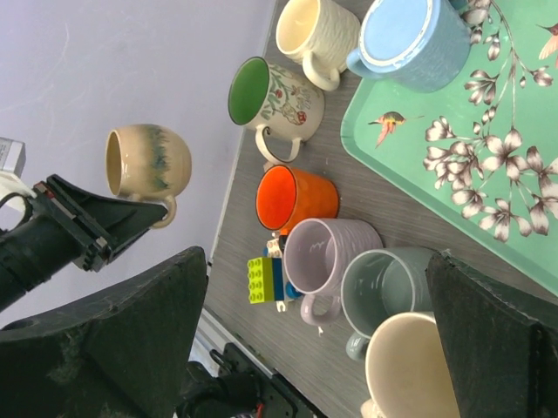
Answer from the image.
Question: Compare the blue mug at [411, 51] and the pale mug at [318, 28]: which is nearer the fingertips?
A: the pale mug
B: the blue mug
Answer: B

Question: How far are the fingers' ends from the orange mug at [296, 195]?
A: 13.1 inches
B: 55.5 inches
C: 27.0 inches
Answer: A

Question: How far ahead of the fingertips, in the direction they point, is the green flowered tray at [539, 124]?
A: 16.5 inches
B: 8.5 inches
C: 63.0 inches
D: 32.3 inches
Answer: B

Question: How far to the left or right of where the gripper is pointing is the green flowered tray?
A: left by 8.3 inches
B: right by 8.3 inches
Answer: B

